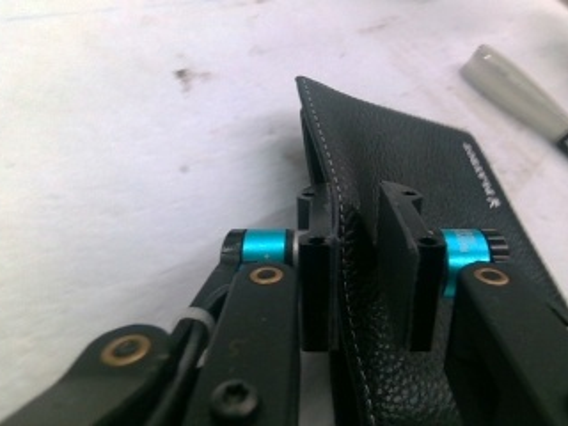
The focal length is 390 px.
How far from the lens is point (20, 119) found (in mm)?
118

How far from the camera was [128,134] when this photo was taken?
4.99 inches

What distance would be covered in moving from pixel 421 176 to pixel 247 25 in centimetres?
10.8

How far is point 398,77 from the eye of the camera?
20.0 centimetres

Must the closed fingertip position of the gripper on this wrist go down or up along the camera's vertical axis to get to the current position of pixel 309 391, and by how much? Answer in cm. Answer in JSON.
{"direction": "down", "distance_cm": 3.5}

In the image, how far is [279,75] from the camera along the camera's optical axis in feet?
0.551

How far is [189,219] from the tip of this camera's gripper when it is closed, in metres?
0.049

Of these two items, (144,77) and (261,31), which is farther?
(261,31)

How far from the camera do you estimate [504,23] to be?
1.008ft

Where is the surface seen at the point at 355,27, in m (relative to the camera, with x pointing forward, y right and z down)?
(0.214, 0.041, -0.105)

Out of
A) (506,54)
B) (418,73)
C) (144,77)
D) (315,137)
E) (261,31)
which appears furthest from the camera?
(506,54)

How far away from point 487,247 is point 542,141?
186 millimetres

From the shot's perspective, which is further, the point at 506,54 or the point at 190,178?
the point at 506,54

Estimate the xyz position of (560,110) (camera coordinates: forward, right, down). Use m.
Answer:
(0.213, 0.165, -0.061)

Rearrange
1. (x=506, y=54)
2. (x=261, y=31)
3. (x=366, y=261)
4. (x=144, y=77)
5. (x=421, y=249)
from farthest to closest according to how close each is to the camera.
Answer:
1. (x=506, y=54)
2. (x=261, y=31)
3. (x=144, y=77)
4. (x=366, y=261)
5. (x=421, y=249)

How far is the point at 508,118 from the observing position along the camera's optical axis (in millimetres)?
218

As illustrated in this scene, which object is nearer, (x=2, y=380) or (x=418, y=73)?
(x=2, y=380)

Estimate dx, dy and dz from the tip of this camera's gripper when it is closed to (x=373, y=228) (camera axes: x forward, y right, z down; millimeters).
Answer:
(-4, 5, -3)

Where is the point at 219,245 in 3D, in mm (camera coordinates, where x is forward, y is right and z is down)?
(116, -19, 10)

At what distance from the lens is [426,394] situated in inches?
3.30

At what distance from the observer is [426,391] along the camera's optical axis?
84mm

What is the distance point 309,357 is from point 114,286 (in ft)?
0.171

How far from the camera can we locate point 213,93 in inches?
5.87

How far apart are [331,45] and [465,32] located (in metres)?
0.137

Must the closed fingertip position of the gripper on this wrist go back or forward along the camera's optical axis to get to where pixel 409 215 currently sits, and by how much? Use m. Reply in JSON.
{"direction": "back", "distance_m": 0.026}

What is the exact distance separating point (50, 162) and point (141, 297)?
0.047 meters

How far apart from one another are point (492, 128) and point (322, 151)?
0.142 meters
